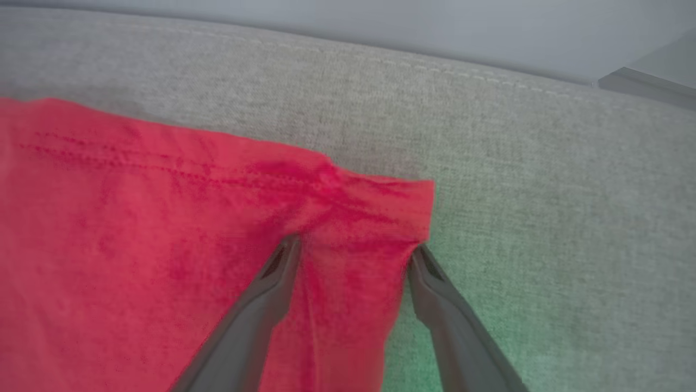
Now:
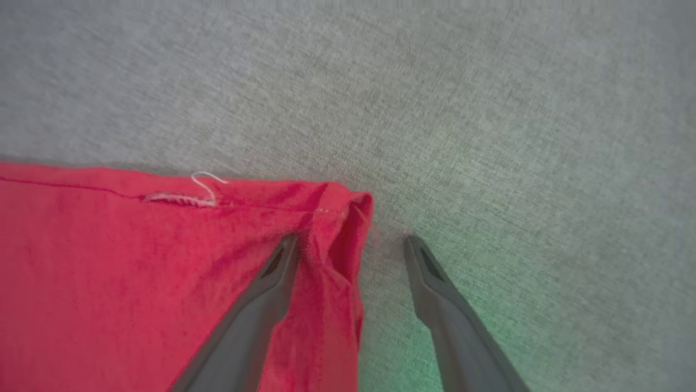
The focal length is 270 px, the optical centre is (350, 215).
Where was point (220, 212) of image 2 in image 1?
moved
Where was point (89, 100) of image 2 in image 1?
out of view
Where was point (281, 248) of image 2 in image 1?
on the gripper
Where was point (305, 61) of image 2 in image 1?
out of view
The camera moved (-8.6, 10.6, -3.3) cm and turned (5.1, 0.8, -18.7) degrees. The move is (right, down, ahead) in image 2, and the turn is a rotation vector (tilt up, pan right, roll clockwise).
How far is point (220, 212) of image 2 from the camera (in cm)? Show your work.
Match in image 1: it moved, so can't triangulate
Estimated depth: about 9.8 cm
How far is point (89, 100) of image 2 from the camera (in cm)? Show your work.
Match in image 1: out of view, so can't triangulate
Estimated depth: about 10.3 cm
